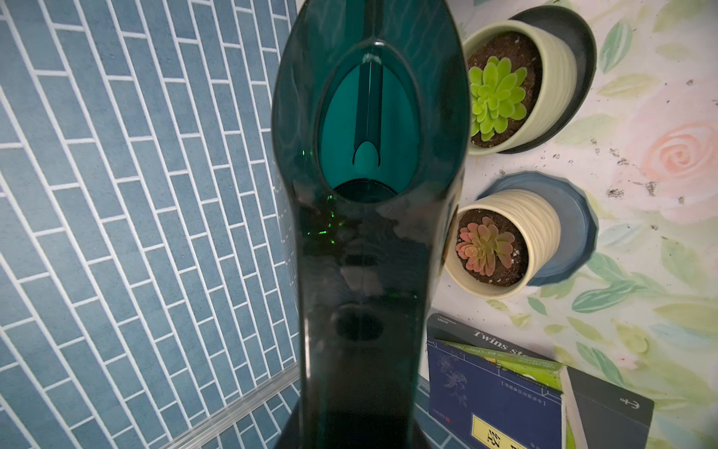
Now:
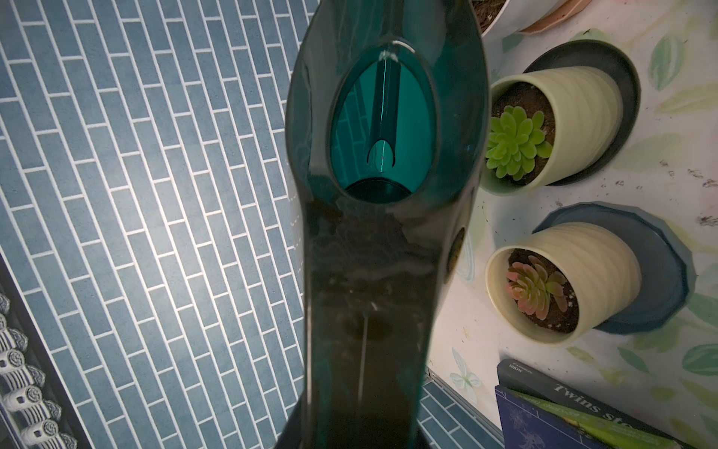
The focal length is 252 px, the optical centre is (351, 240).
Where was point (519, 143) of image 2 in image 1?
[500, 99]
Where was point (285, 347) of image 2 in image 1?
[196, 322]
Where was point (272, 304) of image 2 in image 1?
[177, 273]
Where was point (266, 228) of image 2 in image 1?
[167, 175]
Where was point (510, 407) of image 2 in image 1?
[439, 354]
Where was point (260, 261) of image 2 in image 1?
[158, 218]
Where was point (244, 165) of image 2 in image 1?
[128, 80]
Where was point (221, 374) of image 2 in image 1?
[102, 364]
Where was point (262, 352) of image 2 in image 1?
[164, 331]
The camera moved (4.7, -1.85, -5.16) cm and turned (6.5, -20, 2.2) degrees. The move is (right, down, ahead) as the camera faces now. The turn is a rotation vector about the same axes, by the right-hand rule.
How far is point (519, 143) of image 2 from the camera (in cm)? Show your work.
Match in image 1: (500, 99)
Lens distortion: small, but non-square pixels can throw off triangulation
Depth ≈ 23.4 cm
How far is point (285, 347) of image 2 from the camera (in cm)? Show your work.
Match in image 1: (196, 322)
Lens distortion: small, but non-square pixels can throw off triangulation
Depth ≈ 65.8 cm
